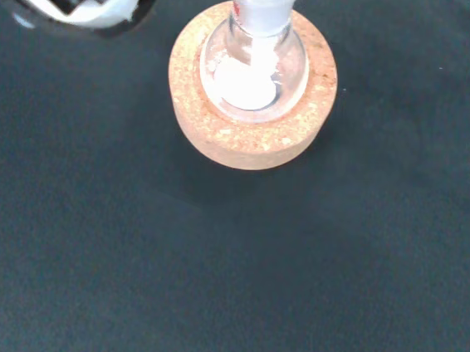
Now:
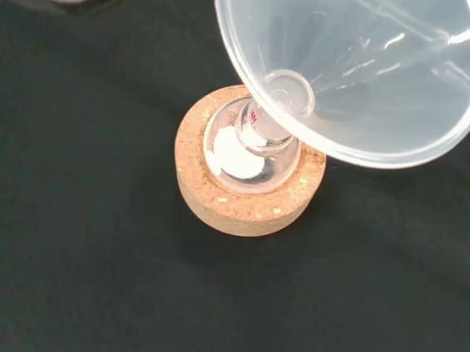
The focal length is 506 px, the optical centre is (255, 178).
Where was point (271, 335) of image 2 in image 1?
[285, 271]
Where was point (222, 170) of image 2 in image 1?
[223, 99]
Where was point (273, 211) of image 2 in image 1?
[282, 141]
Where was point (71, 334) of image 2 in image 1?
[75, 282]
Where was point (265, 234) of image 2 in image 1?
[273, 166]
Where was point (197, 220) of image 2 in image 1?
[198, 153]
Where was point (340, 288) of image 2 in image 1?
[356, 219]
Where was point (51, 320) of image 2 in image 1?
[52, 269]
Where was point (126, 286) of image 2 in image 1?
[129, 229]
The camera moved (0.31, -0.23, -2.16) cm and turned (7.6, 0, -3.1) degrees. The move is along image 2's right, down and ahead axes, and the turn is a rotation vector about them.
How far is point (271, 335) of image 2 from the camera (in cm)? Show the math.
Match in image 1: (285, 271)
Lens distortion: small
Corrected for the turn = (285, 271) rotated by (-7.6, 0, 3.1) degrees = (279, 344)
Shift in y = 344 − 335 = 9 px, too small to triangulate
Depth ≈ 25.4 cm
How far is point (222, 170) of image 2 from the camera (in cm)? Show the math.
Match in image 1: (223, 99)
Lens distortion: small
Corrected for the turn = (223, 99) rotated by (-7.6, 0, 3.1) degrees = (226, 165)
Shift in y = 165 − 170 = -5 px, too small to triangulate
Depth ≈ 25.2 cm
